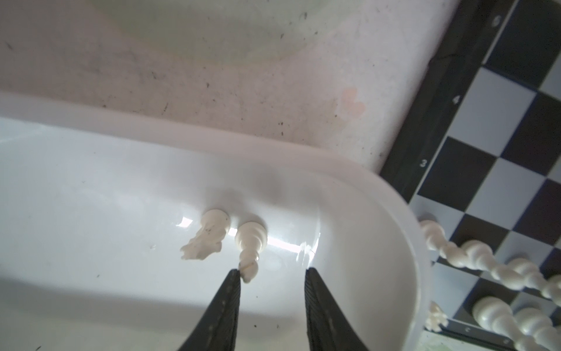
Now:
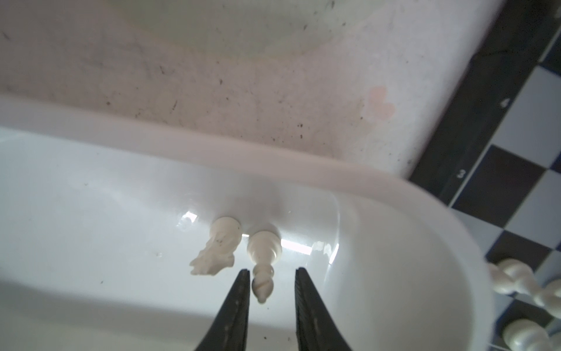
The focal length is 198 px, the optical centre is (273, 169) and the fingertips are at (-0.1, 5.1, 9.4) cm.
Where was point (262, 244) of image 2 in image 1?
[249, 233]
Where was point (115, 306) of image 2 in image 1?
[111, 299]
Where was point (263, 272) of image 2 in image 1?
[249, 256]
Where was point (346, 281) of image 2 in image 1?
[328, 267]
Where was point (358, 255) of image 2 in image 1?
[336, 242]
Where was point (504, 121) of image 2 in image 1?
[457, 115]
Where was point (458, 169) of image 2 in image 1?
[420, 159]
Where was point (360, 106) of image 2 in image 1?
[333, 105]
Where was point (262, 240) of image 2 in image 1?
[249, 229]
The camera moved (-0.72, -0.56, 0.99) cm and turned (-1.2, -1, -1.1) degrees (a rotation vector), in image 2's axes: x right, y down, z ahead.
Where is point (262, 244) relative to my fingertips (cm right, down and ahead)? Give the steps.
In image 1: (249, 233)
Lens distortion: small
Without the rotation = (249, 233) rotated by (1.2, 1, 1.1) degrees = (251, 228)
Parallax in y = 228 − 244 = -16 px
Pixels from centre = 228 − 169 = 59 px
Depth = (focal length × move down − pixels from centre × move ahead) ÷ parallax = (198 × (-0.56) − 59 × 0.99) ÷ (-16) = (-110.88 − 58.41) ÷ (-16) = -169.29 ÷ (-16) = 10.6 cm
Right of the camera ≈ -0.6 cm
Down from the camera ≈ 3.8 cm
Offset = (right, down, depth) − fingertips = (-0.6, 3.8, 10.6) − (-0.1, 5.1, 9.4) = (-0.5, -1.3, 1.2) cm
Would closing now pinch that exact spot? no
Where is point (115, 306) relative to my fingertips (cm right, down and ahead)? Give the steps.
In image 1: (111, 299)
Lens distortion: small
Without the rotation = (111, 299) rotated by (1.2, 1, 1.1) degrees = (116, 288)
Parallax in y = 288 − 306 = -18 px
Pixels from centre = 288 − 169 = 119 px
Depth = (focal length × move down − pixels from centre × move ahead) ÷ parallax = (198 × (-0.56) − 119 × 0.99) ÷ (-18) = (-110.88 − 117.81) ÷ (-18) = -228.69 ÷ (-18) = 12.7 cm
Right of the camera ≈ -10.2 cm
Down from the camera ≈ 8.3 cm
Offset = (right, down, depth) − fingertips = (-10.2, 8.3, 12.7) − (-0.1, 5.1, 9.4) = (-10.1, 3.2, 3.3) cm
Would closing now pinch that exact spot? no
